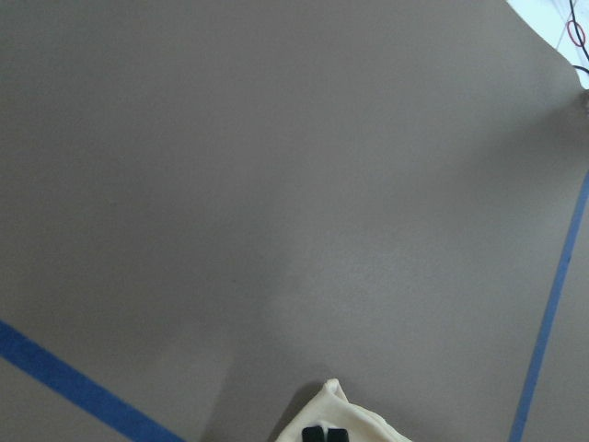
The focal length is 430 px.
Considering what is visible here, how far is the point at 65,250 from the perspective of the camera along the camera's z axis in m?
0.18

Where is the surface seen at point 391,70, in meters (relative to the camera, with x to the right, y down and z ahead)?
(0.064, -0.101, 0.283)

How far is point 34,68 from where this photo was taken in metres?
0.19

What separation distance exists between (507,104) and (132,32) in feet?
0.90

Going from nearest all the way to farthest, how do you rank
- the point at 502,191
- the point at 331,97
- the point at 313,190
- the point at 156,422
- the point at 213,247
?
the point at 156,422 < the point at 213,247 < the point at 313,190 < the point at 331,97 < the point at 502,191

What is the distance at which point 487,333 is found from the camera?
10.59 inches

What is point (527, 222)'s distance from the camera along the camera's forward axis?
0.31m

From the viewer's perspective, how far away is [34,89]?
0.603 feet

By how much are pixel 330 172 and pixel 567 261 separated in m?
0.21

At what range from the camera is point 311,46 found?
0.844ft

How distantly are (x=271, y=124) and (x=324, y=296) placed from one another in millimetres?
96

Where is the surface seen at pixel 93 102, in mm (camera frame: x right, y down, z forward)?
(-91, -55, 194)

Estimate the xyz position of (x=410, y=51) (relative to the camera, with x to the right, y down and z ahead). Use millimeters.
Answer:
(80, -119, 295)

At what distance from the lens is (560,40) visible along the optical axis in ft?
1.96

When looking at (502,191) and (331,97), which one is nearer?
(331,97)

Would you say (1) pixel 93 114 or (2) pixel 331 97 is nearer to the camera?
(1) pixel 93 114

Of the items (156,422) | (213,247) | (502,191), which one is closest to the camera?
(156,422)

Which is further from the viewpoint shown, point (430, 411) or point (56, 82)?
point (430, 411)

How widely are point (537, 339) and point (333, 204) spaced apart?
0.571 feet

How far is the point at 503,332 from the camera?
27.6 cm

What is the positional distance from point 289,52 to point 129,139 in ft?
0.36

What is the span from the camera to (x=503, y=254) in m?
0.29

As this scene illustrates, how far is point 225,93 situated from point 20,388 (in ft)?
0.52
